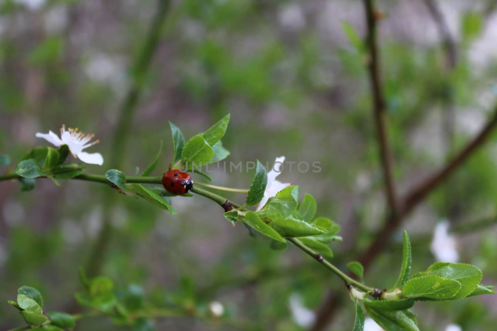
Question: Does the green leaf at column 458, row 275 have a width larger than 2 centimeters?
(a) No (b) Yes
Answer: (a)

